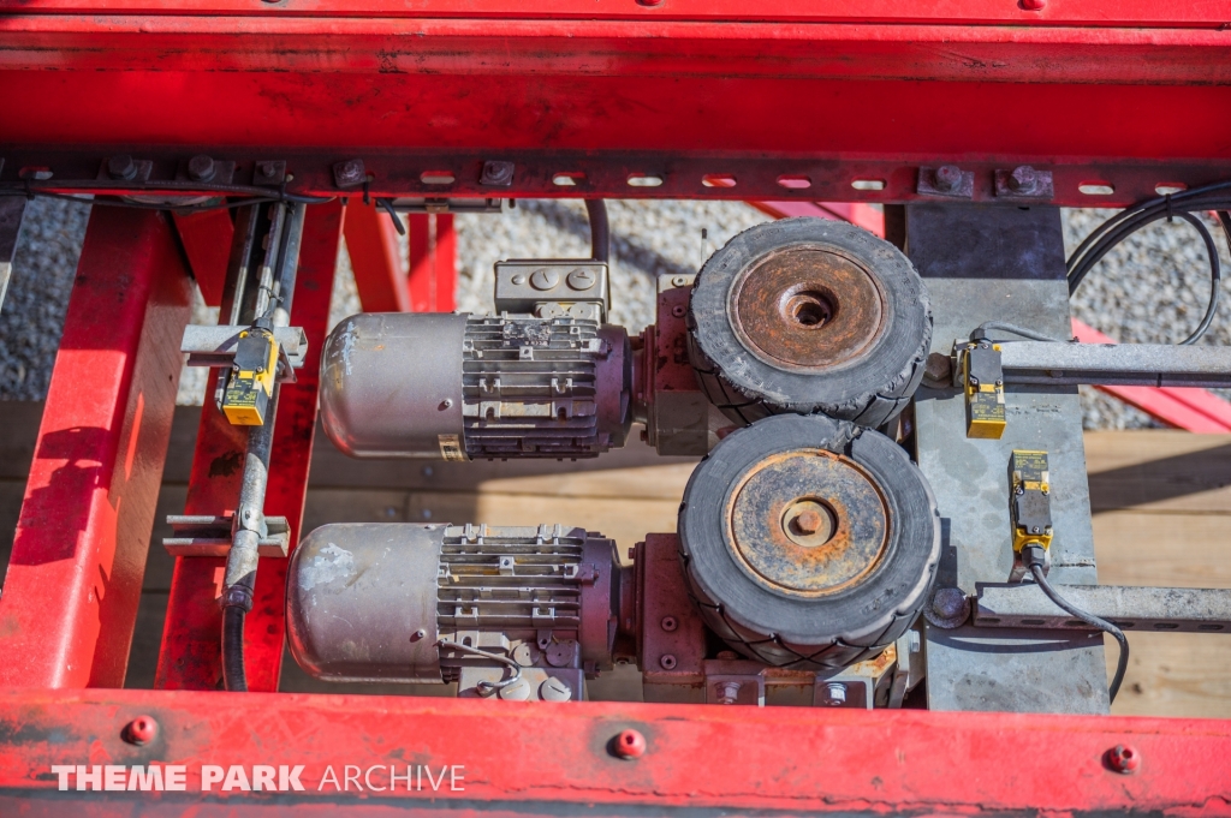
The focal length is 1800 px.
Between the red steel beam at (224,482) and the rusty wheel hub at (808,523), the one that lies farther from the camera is the red steel beam.
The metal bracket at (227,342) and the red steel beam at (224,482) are 0.3 metres apart.
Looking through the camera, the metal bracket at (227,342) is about 2.4 metres away.
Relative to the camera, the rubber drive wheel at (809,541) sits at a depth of 2.2 metres.
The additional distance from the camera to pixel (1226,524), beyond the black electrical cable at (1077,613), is 0.9 metres.
